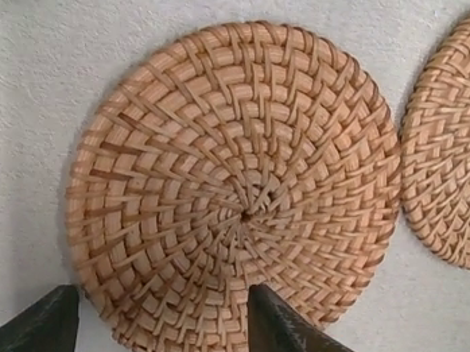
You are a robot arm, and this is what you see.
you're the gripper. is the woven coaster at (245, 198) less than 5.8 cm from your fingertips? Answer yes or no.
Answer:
yes
